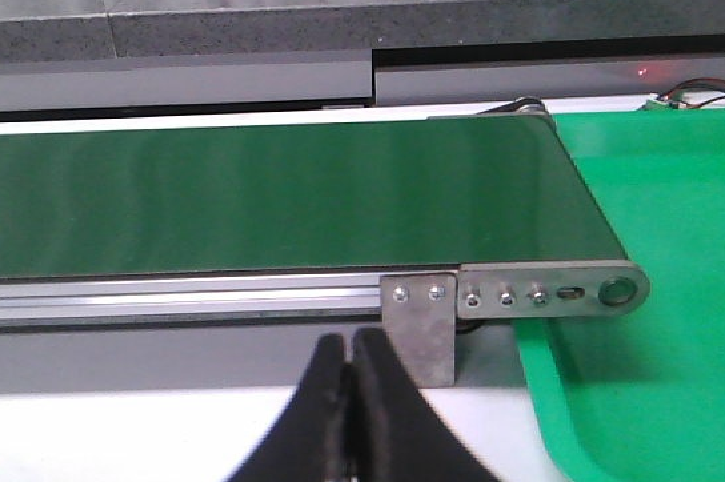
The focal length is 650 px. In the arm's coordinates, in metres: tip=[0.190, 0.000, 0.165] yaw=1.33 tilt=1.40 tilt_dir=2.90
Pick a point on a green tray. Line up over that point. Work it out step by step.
Green tray: at (671, 300)
Where the gripper would land: below the picture
Gap right in the picture ~ 0.166 m
Gap up in the picture ~ 0.198 m
Picture right, in the arm's axes = (cos(yaw), sin(yaw)) = (cos(1.33), sin(1.33)) = (0.238, 0.971)
Picture up, in the arm's axes = (-sin(yaw), cos(yaw)) = (-0.971, 0.238)
Move = gap right * picture right + gap up * picture up = 0.166 * (0.238, 0.971) + 0.198 * (-0.971, 0.238) = (-0.153, 0.208) m
Target = tip + move = (0.190, 0.000) + (-0.153, 0.208) = (0.037, 0.208) m
Length of the move = sqrt((-0.153)**2 + 0.208**2) = 0.258 m
Lined up already (within 0.02 m)? 0.258 >= 0.02, so no
